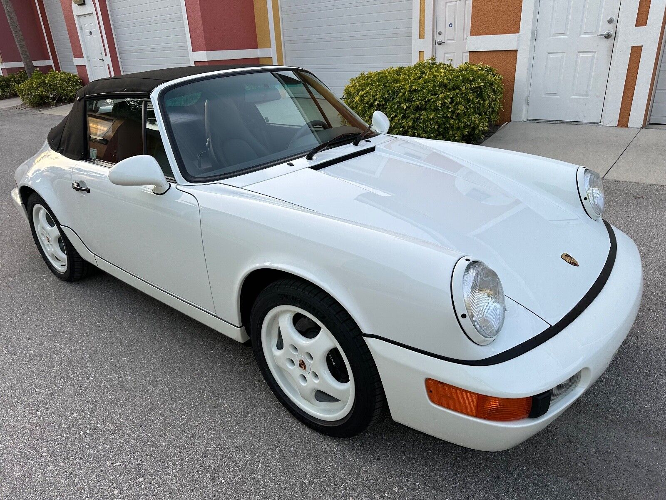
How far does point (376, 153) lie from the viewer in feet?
9.17

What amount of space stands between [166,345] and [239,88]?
5.02 feet

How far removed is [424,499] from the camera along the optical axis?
1.85 metres

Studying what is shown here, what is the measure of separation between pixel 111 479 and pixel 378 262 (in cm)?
141

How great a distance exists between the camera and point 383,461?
80.0 inches

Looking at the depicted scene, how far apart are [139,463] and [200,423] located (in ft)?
1.00

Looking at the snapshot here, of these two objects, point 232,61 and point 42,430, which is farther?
point 232,61

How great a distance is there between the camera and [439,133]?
6.20m

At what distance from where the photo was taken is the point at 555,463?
197 cm

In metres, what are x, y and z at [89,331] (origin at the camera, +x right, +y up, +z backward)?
(-1.52, -0.51, -3.11)

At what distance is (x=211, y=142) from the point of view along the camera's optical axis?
8.30 feet

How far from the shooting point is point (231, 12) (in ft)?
34.6

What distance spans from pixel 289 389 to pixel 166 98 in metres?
1.60

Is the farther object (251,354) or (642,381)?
(251,354)

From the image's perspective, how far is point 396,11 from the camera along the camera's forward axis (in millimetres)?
8812

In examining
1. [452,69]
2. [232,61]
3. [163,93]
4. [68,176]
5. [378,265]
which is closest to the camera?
[378,265]

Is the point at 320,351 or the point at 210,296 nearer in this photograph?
the point at 320,351

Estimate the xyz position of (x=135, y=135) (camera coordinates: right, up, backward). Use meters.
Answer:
(-1.09, 0.63, -2.75)

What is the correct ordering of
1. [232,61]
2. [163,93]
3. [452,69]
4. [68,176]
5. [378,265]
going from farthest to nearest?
[232,61] → [452,69] → [68,176] → [163,93] → [378,265]

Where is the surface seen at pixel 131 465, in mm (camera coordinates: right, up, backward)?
(-841, -899, -2084)

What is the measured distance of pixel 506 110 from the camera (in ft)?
24.0

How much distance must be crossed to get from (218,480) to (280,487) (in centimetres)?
26

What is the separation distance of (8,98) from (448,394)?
63.9 feet
